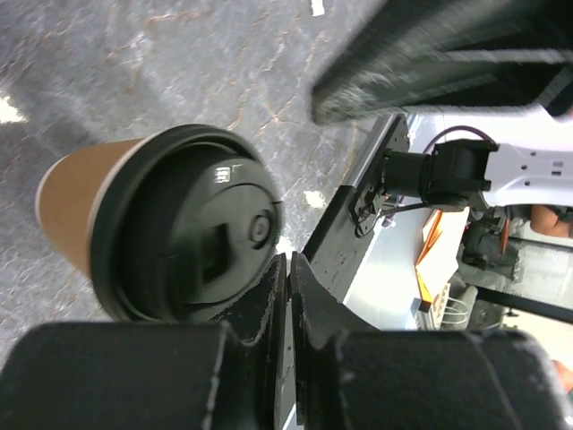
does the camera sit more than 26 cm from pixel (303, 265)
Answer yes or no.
No.
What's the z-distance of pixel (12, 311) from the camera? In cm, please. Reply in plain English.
Looks like 18 cm.
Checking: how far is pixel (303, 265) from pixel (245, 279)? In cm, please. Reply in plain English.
About 3 cm, straight-line.
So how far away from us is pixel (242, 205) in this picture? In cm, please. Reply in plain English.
14 cm or so.
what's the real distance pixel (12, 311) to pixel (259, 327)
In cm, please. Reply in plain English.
Around 17 cm, point to point.
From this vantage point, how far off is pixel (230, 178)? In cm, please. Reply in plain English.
About 13 cm from the camera.
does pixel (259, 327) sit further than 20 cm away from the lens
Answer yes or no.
No.
